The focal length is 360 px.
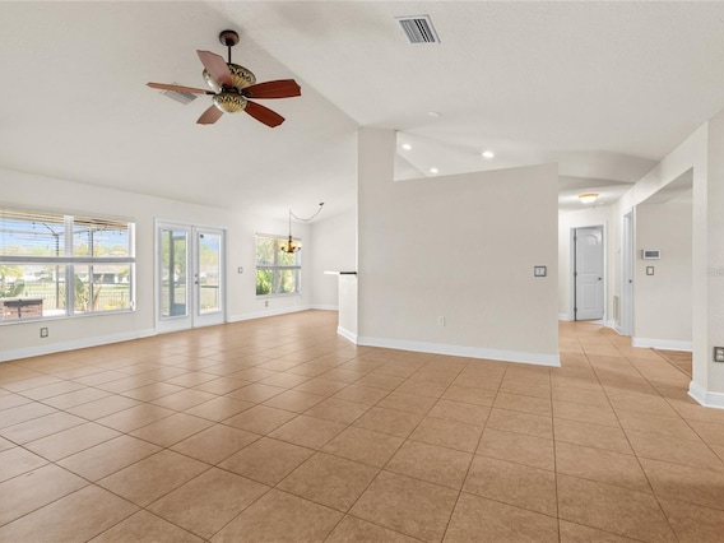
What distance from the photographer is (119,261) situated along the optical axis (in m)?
5.88

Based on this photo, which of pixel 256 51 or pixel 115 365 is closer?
pixel 256 51

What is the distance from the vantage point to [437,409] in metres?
3.19

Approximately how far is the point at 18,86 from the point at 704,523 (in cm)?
574

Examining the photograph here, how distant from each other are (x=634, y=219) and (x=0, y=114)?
8.38m

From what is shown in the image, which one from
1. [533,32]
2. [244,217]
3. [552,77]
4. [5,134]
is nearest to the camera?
[533,32]

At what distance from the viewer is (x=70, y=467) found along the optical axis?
85.7 inches

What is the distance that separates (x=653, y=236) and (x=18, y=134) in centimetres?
862

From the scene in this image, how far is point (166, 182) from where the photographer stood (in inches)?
233

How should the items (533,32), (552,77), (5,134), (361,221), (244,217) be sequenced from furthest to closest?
(244,217)
(361,221)
(5,134)
(552,77)
(533,32)

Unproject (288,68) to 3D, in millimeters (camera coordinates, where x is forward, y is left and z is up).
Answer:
(3760, 776, 2129)

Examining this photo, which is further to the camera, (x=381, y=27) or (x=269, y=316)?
(x=269, y=316)

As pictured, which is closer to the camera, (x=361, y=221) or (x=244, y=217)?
(x=361, y=221)

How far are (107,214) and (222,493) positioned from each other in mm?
5491

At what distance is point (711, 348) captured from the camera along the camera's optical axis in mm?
3449

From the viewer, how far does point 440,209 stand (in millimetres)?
5224

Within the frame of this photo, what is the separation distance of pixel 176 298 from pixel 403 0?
6394 millimetres

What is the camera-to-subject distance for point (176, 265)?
22.8 feet

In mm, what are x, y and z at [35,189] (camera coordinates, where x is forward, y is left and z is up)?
(4885, 4623, 1161)

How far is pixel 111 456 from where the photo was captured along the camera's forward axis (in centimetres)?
230

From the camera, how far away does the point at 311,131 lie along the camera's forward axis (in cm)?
522

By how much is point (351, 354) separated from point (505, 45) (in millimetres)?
3906

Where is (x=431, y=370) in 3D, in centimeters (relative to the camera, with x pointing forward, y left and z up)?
(441, -82, -119)
